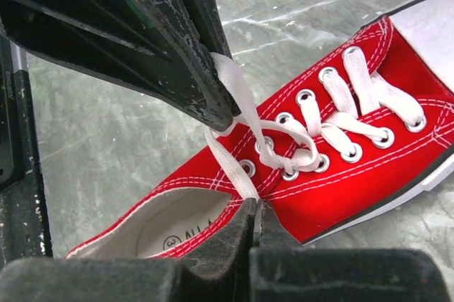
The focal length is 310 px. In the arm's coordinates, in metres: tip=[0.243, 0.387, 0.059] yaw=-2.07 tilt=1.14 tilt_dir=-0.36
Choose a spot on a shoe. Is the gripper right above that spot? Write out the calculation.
Shoe: pixel (364, 132)
Going straight down, the gripper lands at: (285, 218)
Gap right in the picture ≈ 0.051 m
Gap up in the picture ≈ 0.034 m
Picture right, in the arm's axes = (cos(yaw), sin(yaw)) = (cos(-2.07), sin(-2.07)) = (-0.479, -0.878)
Picture up, in the arm's axes = (-sin(yaw), cos(yaw)) = (0.878, -0.479)
Move = gap right × picture right + gap up × picture up = 0.051 × (-0.479, -0.878) + 0.034 × (0.878, -0.479) = (0.005, -0.061) m
New position = tip + move = (0.243, 0.387) + (0.005, -0.061) = (0.248, 0.326) m
Length of the move = √(0.005² + (-0.061)²) = 0.061 m
Lined up (within 0.02 m)? 0.061 ≥ 0.02, so no
